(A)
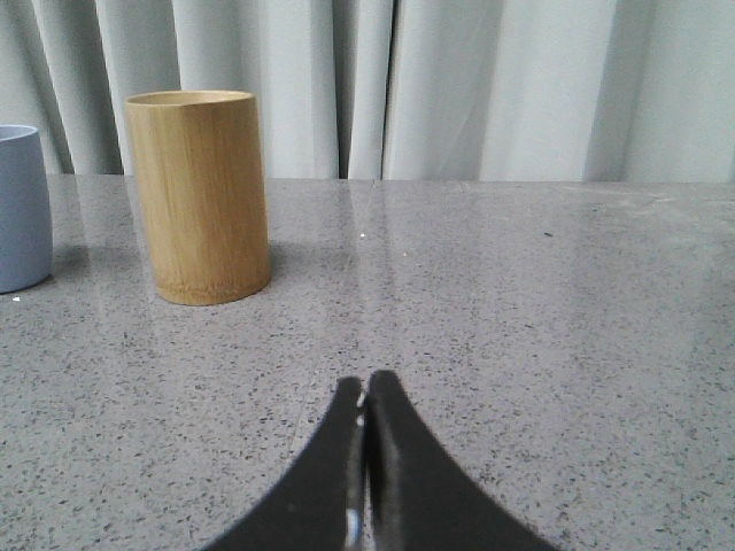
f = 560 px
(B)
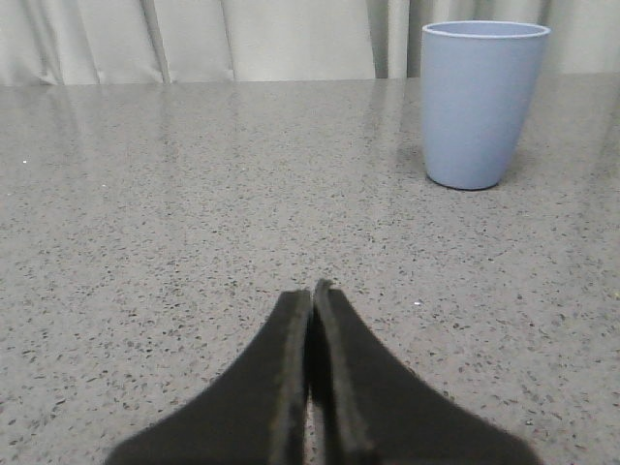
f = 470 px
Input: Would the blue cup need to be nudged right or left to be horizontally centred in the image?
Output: left
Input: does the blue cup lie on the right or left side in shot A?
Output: left
